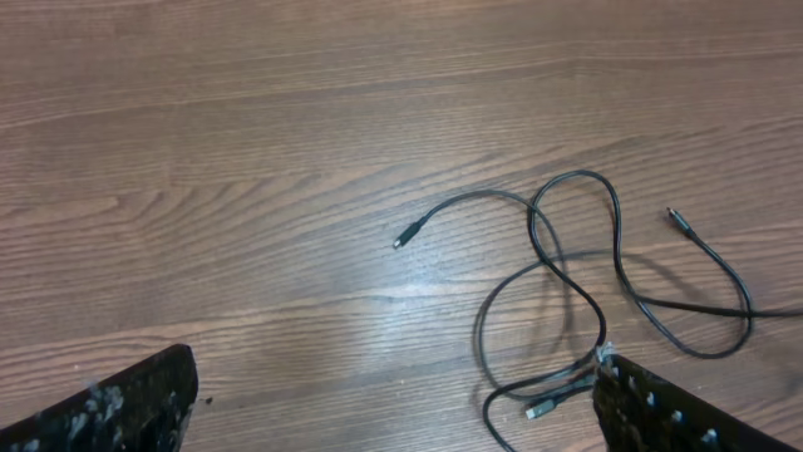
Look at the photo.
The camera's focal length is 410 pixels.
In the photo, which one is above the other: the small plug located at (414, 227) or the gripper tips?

The small plug located at (414, 227)

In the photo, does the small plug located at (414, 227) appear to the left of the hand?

Nope

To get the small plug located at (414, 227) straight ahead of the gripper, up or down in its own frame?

Down

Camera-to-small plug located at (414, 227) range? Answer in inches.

15.6 in

